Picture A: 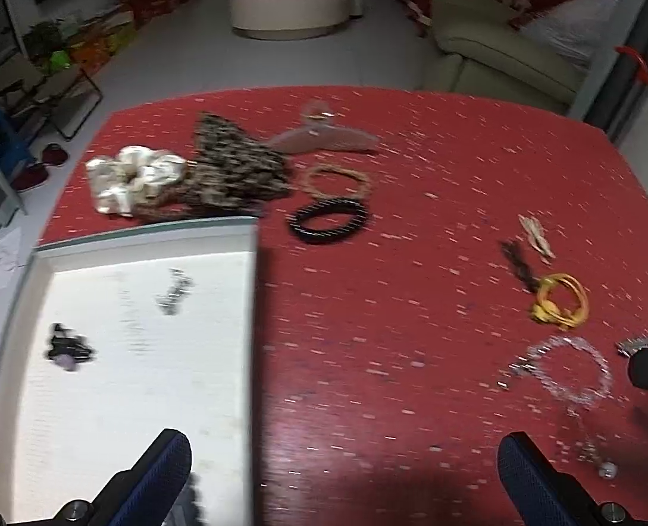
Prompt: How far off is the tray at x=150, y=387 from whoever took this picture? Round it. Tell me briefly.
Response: Maybe 8 in.

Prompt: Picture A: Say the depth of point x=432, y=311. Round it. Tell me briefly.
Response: I'd say 10 in.

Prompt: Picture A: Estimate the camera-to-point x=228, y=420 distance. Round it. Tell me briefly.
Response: Somewhere near 8 in.

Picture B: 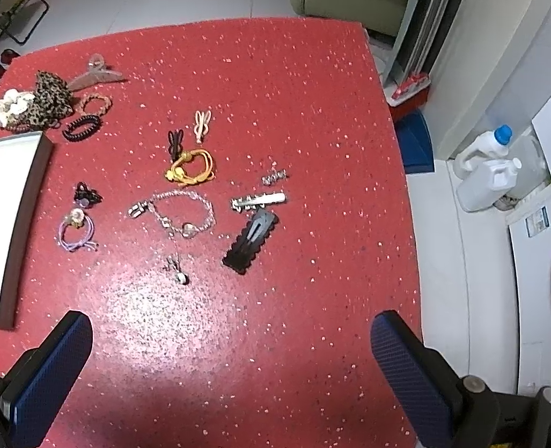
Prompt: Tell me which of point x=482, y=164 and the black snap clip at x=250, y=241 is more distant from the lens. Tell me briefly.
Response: Point x=482, y=164 sits farther back.

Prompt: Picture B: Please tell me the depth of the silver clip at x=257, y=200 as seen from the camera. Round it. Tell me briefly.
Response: That's 15 in.

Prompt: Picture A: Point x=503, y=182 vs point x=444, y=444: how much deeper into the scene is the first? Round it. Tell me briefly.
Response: Point x=503, y=182 is farther by 6 in.

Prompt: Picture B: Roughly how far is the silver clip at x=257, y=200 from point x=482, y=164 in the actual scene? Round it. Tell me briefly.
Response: 33 in or so.

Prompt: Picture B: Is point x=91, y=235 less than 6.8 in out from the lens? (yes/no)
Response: No

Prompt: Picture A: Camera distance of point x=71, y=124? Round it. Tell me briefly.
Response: Looks like 59 in.

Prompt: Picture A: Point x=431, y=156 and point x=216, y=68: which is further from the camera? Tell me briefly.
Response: Point x=216, y=68 is farther.

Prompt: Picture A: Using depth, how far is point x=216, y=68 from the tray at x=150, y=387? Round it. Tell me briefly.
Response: About 78 in.

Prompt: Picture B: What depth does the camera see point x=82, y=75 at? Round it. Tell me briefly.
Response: Around 17 in.

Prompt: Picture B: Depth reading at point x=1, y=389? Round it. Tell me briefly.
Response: Looks like 2 in.

